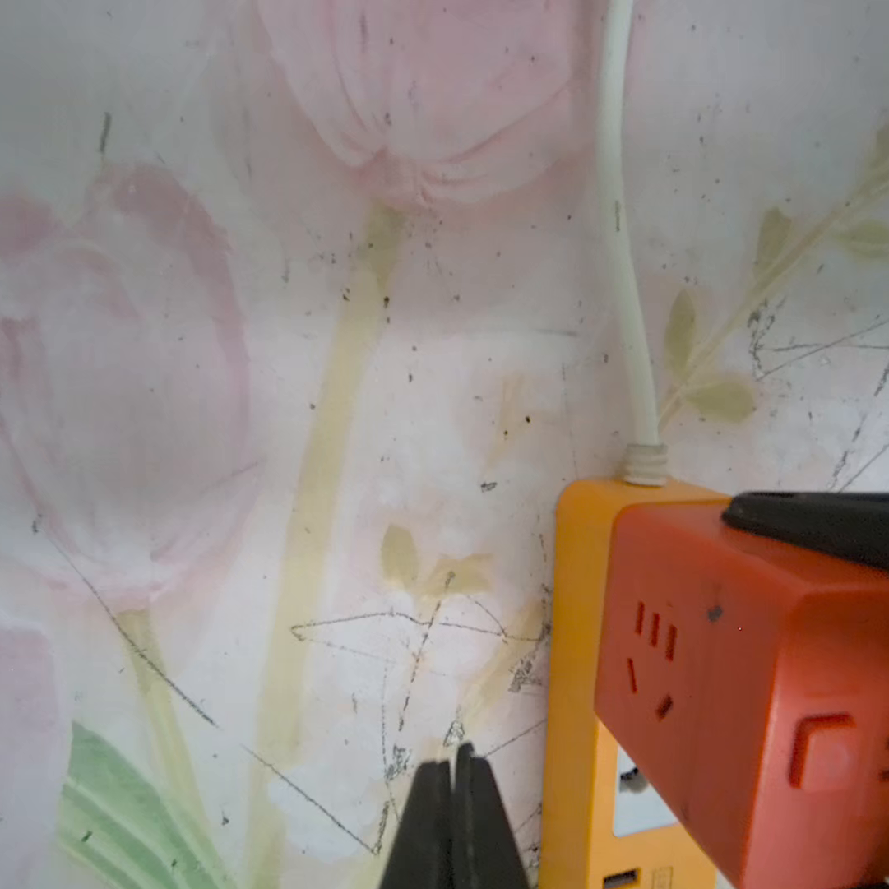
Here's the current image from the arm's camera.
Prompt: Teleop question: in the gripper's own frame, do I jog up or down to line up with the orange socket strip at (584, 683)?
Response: You'd move down.

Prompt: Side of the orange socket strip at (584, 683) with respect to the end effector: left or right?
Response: It's right for the orange socket strip at (584, 683).

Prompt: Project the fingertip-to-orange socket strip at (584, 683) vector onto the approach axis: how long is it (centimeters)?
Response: Approx. 6.2 centimetres.

